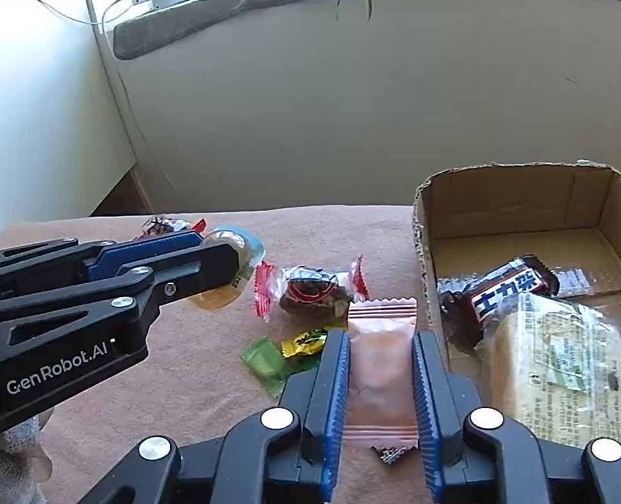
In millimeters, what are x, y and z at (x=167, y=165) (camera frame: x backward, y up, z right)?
(-859, 193, -330)

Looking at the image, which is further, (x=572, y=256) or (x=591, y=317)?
(x=572, y=256)

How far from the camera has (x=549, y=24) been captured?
495 mm

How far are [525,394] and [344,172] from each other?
2.189ft

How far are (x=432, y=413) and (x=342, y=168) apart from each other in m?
0.725

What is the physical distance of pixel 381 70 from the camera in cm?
62.7

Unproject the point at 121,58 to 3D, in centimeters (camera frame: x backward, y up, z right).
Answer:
(-69.2, 38.9, -40.8)

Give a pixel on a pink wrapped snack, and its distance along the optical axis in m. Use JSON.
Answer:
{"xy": [380, 370], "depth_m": 0.115}

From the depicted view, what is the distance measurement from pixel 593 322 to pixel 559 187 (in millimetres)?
141

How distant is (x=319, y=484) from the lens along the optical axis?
0.067m

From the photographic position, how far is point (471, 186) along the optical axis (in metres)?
0.279

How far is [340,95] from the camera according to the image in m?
0.673

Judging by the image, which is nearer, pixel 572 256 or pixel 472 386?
pixel 472 386

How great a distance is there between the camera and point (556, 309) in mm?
179

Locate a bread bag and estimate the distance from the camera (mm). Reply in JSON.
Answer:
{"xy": [562, 377], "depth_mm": 157}

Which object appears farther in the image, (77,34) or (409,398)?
(77,34)

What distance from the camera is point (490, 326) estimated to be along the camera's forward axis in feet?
0.684

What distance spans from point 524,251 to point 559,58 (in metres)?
0.486

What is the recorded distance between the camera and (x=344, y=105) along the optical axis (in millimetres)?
686
